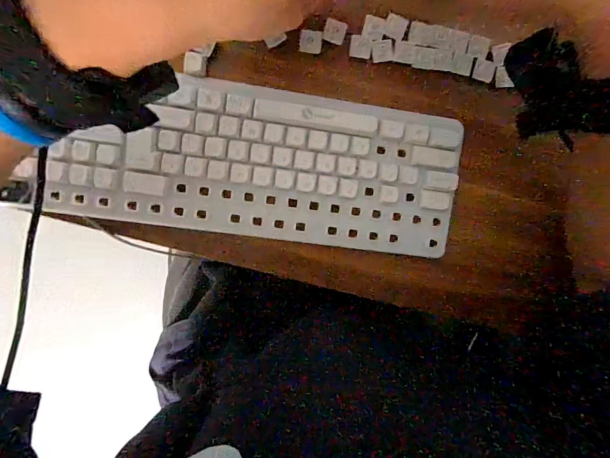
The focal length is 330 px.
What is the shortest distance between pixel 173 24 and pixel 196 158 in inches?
5.26

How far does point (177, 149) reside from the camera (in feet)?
0.935

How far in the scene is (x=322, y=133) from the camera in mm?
284

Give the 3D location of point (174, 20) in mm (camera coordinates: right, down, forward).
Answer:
(-62, -100, 161)

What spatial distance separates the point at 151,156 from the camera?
0.930 feet

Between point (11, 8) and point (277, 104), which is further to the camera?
point (277, 104)

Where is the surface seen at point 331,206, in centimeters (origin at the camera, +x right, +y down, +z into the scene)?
(2.4, -2.0, 29.4)

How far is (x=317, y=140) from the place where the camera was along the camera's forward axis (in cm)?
28.6

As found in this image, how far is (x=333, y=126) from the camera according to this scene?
0.929ft

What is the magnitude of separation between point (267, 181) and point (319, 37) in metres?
0.130

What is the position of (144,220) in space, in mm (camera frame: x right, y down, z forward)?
(-137, -8, 295)

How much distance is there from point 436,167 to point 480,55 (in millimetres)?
105

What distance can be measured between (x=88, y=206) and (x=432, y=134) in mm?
301

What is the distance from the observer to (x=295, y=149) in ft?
0.941

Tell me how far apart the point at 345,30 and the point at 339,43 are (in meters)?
0.011

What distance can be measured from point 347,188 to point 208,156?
12.3 centimetres

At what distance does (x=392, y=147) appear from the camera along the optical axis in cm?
29.1

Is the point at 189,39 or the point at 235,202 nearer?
the point at 189,39

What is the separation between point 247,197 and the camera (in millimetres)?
293

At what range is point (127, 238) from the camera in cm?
31.2

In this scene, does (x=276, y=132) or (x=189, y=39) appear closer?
(x=189, y=39)
